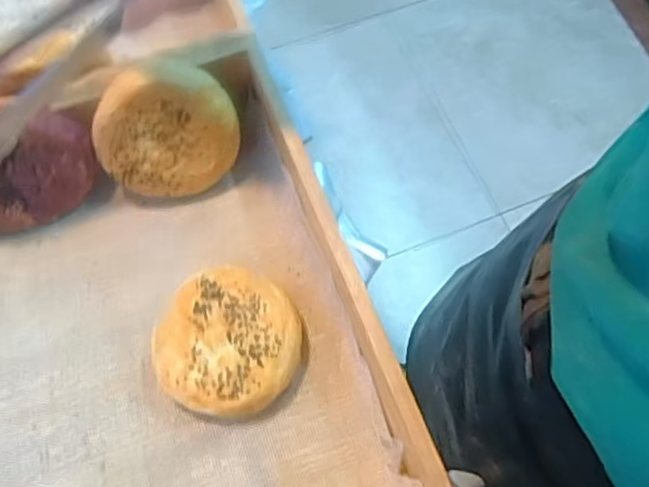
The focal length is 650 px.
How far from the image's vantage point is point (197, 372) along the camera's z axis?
1.596ft

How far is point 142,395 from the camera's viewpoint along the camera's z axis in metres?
0.515

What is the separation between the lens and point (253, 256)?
56.5 cm

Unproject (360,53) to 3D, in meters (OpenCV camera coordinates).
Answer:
(0.088, -0.466, 1.606)

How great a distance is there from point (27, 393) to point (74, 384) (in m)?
0.037

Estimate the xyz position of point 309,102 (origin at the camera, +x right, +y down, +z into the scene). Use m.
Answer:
(-0.033, -0.315, 1.462)

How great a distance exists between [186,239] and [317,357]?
15.5 centimetres

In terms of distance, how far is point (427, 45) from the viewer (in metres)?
1.650

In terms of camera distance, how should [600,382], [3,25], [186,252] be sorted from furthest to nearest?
1. [3,25]
2. [186,252]
3. [600,382]

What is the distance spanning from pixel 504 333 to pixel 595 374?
267mm

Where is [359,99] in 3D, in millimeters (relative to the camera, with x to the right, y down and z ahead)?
(82, -335, 1520)

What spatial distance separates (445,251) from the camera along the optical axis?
4.673 feet

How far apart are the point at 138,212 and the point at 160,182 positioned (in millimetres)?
42

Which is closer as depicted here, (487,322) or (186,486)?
(186,486)

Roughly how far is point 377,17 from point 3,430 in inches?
54.98

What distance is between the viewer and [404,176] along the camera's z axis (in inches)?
57.29

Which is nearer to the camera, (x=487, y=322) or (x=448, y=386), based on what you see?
(x=487, y=322)

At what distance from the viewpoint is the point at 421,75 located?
153.1cm

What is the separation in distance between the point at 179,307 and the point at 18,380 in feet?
0.475

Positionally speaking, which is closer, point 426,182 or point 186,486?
point 186,486

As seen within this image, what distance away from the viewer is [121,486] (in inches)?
19.38

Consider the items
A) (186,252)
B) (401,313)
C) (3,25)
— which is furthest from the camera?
(401,313)

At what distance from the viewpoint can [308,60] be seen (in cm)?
155.7
